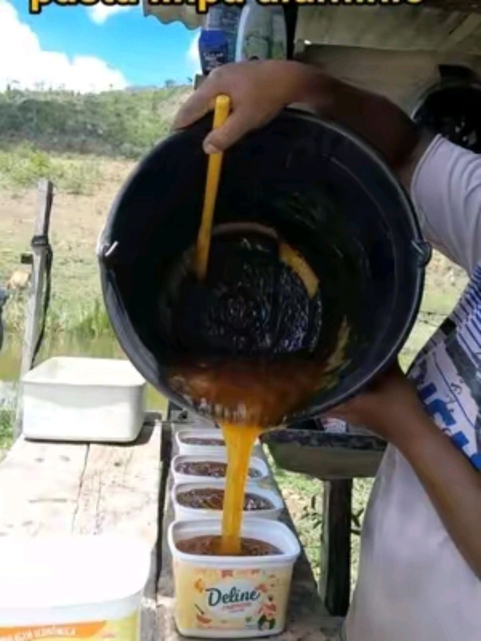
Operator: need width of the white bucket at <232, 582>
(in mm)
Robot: 121 mm, roughly.
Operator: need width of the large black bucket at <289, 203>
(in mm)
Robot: 281 mm, roughly.
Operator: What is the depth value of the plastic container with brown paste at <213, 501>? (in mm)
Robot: 1769 mm.
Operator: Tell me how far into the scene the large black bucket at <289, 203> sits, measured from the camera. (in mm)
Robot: Roughly 1474 mm from the viewpoint.
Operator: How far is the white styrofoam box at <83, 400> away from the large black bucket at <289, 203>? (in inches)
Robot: Approximately 41.6 in.
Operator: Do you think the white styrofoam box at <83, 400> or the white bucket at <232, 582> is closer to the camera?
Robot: The white bucket is the nearer one.
